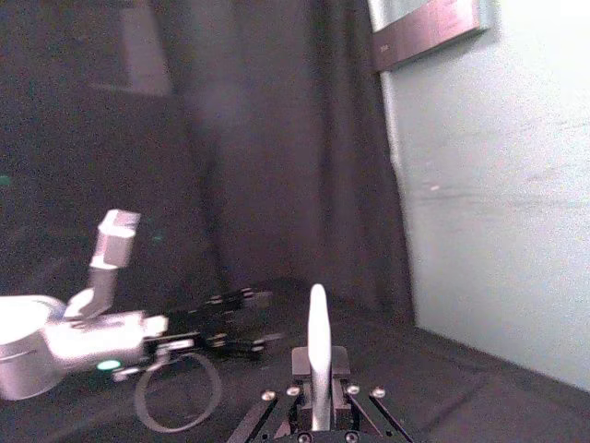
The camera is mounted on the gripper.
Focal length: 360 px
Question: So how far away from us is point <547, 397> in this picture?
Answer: approx. 37.8cm

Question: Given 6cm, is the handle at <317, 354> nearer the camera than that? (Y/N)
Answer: N

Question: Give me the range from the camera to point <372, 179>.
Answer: approx. 89.7cm

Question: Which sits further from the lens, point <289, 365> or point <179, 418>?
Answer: point <289, 365>

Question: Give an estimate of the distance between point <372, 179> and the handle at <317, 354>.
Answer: approx. 79.2cm

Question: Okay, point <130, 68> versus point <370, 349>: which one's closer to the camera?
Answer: point <370, 349>

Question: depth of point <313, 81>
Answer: approx. 85.5cm

